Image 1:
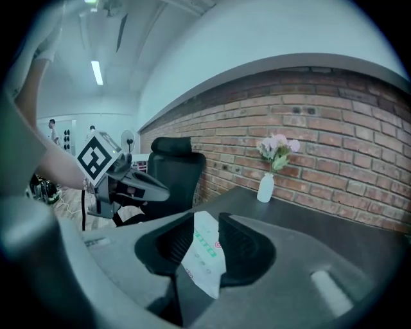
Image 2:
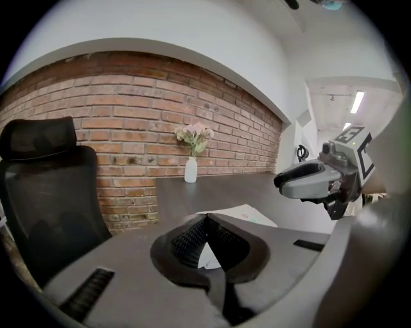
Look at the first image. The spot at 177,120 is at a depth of 1099 mm.
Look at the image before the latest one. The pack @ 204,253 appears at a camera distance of 162 mm.
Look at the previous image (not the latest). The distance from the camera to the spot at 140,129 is 2507 mm.
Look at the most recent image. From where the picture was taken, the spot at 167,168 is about 514 mm away.
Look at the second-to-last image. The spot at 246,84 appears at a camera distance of 475 mm.
